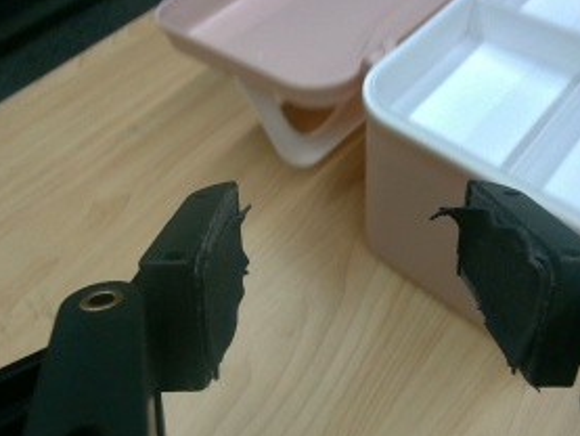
(1) Check whether the distance from the camera to the surface at (15, 271) is below 18 cm.
(1) No (2) Yes
Solution: (1) No
(2) Kindly provide the distance between the surface at (375, 413) and the surface at (185, 434).
(1) 33.6 cm (2) 18.8 cm (3) 5.9 cm (4) 10.5 cm
Solution: (4) 10.5 cm
(3) What's the camera depth reading for the surface at (375, 413)?
(1) 43.6 cm (2) 77.8 cm (3) 24.5 cm
Solution: (3) 24.5 cm
